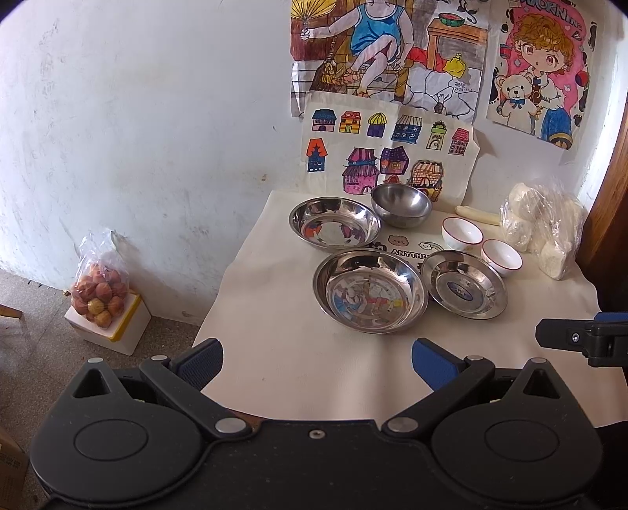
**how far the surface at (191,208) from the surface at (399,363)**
Approximately 0.653 m.

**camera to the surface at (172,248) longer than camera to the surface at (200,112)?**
Yes.

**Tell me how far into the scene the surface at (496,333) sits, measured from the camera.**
Approximately 0.388 m.

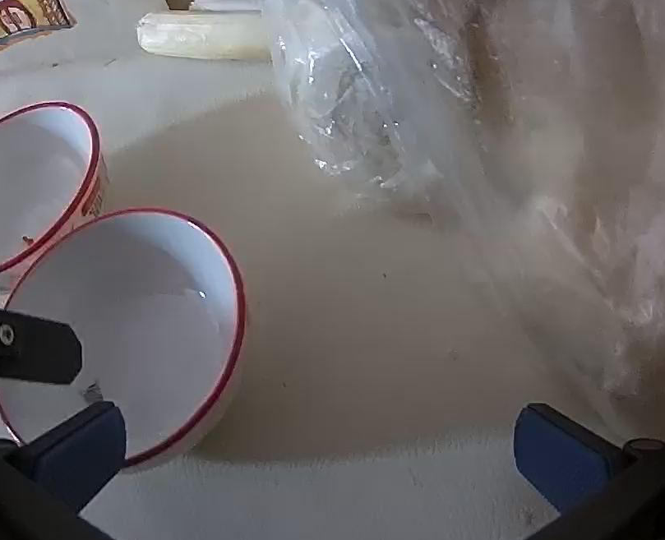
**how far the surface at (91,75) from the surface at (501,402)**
Approximately 0.262 m.

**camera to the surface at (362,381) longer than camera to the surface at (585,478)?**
Yes.

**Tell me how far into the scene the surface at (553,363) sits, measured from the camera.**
Approximately 0.182 m.

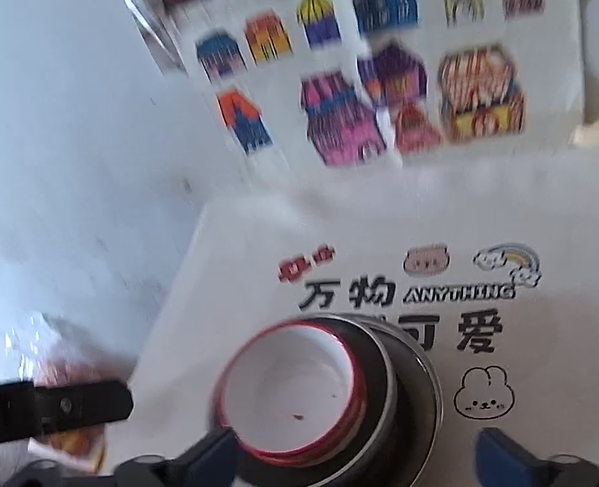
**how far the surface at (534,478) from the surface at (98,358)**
Approximately 1.154 m.

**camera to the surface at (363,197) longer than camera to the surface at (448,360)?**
Yes.

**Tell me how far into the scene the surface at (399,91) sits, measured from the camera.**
Approximately 0.449 m.

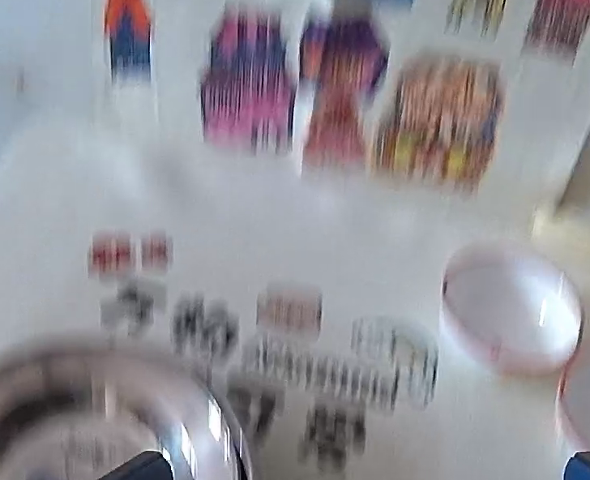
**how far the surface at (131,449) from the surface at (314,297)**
Approximately 0.153 m.

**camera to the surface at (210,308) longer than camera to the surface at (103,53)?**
No.

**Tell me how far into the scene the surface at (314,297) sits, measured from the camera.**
Approximately 0.388 m.

